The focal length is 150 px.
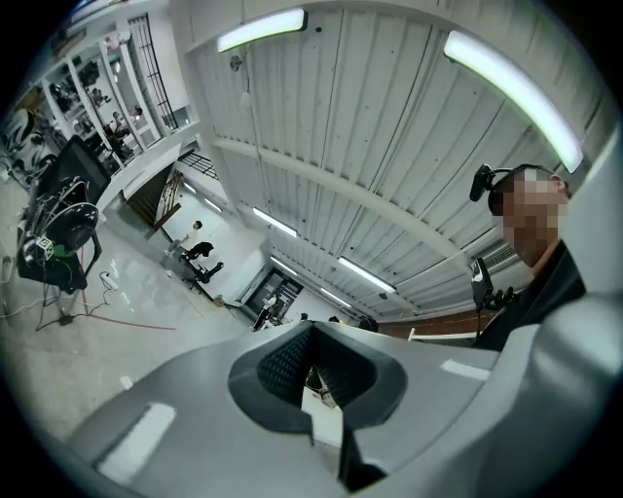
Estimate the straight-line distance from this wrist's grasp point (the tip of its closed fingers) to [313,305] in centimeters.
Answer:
523.8

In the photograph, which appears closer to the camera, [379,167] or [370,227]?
[379,167]

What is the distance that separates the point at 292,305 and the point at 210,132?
17.548 feet

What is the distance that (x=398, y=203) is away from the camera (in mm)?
1657

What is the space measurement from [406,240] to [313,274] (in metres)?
3.62

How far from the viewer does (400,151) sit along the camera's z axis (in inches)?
47.03

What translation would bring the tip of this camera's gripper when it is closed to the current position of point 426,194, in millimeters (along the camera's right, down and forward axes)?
(1278, -648, 1230)

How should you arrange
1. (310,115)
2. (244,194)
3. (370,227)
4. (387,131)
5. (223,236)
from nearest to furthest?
(387,131) < (310,115) < (370,227) < (244,194) < (223,236)

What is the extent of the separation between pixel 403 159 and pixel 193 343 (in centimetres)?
480.3

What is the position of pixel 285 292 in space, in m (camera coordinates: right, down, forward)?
(-0.919, 1.625, 5.125)

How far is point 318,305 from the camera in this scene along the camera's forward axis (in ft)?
16.31

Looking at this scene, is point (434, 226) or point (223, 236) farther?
point (223, 236)

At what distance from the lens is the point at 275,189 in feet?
9.32

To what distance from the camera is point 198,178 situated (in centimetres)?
462.6

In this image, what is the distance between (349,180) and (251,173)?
7.135 feet

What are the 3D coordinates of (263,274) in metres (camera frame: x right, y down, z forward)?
(-1.863, 1.073, 5.516)

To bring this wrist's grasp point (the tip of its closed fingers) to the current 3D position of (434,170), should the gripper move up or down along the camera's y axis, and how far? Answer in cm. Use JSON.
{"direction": "up", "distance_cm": 82.0}

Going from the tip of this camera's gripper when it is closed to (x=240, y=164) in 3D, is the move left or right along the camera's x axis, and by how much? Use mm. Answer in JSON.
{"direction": "left", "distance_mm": 1551}

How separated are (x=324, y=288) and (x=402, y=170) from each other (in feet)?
14.15

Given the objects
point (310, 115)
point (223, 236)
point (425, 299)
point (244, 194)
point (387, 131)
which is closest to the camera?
point (387, 131)

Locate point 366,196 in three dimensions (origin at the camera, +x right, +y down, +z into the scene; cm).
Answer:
(68.7, -62.9, 171.7)

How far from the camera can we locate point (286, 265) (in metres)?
5.29

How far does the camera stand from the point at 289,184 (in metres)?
2.51

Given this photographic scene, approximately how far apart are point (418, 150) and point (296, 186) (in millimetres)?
1892

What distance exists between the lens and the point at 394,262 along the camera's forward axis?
244.9 cm

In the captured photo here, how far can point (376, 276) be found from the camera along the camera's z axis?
250.8 cm
